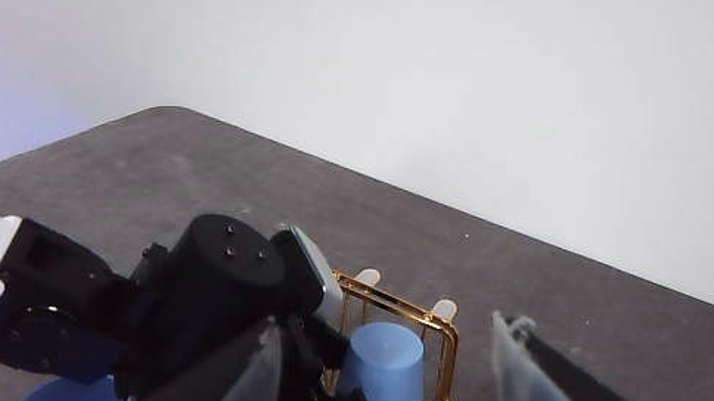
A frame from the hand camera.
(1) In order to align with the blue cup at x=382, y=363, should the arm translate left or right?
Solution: left
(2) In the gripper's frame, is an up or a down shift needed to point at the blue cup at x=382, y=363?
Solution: down
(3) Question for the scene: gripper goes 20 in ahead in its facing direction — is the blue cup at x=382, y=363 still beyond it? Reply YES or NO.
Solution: NO
